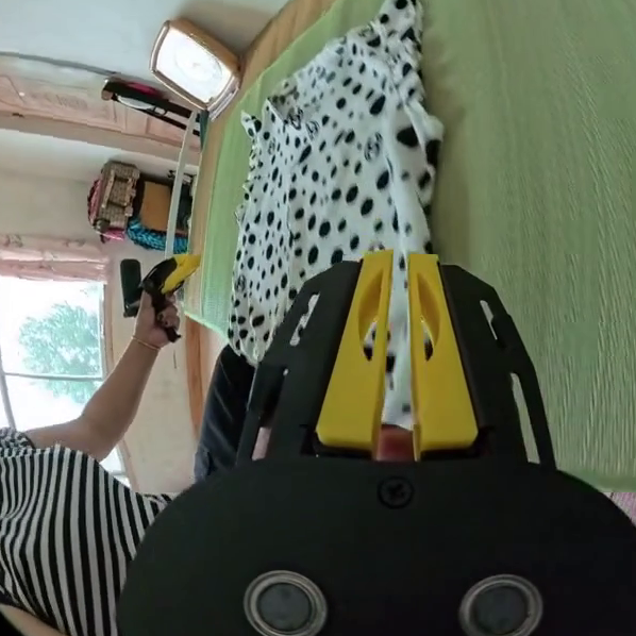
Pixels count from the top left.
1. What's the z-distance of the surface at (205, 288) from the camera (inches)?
about 33.2in
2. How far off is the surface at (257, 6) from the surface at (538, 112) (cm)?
about 89.0cm
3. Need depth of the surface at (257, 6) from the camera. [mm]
about 546mm
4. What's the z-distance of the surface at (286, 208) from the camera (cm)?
about 44.2cm
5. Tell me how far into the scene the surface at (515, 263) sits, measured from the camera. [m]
about 0.182m
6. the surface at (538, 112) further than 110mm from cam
yes
